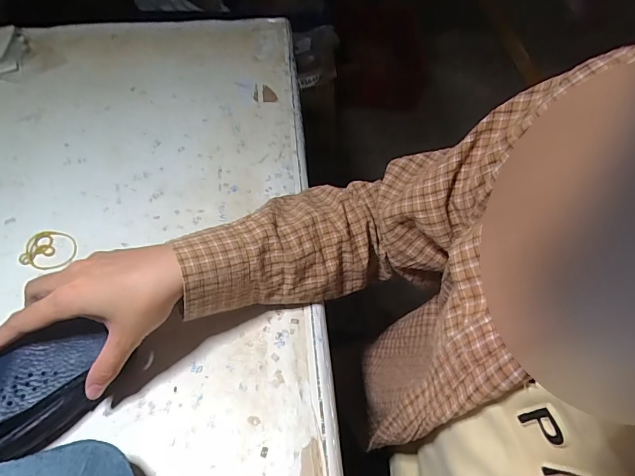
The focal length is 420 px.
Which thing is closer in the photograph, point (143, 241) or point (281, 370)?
point (281, 370)

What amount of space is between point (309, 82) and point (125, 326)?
1.302 m

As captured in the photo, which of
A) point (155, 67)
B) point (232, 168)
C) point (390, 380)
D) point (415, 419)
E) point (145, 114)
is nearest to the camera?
point (415, 419)

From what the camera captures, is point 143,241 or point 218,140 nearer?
point 143,241

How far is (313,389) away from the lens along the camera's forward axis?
0.337 metres

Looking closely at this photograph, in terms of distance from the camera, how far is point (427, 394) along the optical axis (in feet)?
0.946

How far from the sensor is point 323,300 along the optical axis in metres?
0.385

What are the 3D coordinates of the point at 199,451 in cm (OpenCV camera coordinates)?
(-8.8, 15.9, 31.3)

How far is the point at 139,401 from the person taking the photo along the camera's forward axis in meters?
0.336

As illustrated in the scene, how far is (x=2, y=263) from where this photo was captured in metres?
0.415

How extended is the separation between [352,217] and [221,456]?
0.723 ft

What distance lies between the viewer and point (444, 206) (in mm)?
305

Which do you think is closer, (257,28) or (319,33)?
(257,28)

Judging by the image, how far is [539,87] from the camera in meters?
0.269

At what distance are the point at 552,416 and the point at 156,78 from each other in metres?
0.602

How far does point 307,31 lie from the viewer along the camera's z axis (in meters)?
1.461

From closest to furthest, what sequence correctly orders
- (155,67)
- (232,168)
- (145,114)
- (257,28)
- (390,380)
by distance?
(390,380)
(232,168)
(145,114)
(155,67)
(257,28)

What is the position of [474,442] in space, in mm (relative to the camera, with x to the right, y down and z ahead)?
(96, 124, 251)

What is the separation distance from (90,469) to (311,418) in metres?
0.150

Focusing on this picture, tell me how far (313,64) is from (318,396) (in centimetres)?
149.4

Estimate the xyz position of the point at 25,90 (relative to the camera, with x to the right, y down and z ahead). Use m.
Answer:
(-0.412, -0.209, 0.598)

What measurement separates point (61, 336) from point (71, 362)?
2.2 cm

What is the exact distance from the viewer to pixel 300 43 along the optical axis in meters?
1.499
